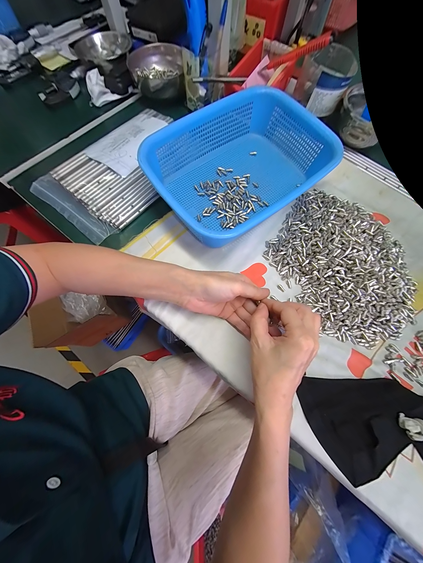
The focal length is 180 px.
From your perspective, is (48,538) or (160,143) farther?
(160,143)

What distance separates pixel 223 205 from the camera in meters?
0.32

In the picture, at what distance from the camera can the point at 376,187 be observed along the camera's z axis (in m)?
0.34

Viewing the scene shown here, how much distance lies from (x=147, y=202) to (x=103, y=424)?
0.38 meters

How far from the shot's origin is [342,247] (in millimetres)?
281

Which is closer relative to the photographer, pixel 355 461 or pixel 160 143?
pixel 355 461

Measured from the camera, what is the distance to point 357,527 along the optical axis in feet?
1.87

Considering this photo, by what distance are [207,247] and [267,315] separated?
150 mm

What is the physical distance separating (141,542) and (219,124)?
2.191 feet

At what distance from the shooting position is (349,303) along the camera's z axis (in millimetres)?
267

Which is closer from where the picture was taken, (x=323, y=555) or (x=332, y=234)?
(x=332, y=234)

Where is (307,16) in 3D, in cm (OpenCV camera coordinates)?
(23.9, -66.1, 45.9)

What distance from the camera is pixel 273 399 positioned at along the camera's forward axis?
18.1 cm

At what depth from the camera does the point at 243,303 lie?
9.87 inches

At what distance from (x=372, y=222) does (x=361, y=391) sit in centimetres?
26.2

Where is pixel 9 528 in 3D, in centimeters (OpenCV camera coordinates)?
(-12.4, 15.2, 11.4)

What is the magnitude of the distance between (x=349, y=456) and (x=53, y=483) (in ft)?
0.99

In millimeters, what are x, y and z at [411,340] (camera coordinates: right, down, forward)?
(284, 83, 262)

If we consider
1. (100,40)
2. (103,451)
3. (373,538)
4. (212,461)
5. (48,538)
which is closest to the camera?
(48,538)

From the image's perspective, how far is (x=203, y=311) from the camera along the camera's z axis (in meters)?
0.24

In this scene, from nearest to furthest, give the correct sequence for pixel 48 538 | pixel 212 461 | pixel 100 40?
pixel 48 538 < pixel 212 461 < pixel 100 40

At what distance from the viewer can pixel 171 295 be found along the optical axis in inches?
9.01

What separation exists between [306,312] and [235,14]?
57.6 centimetres
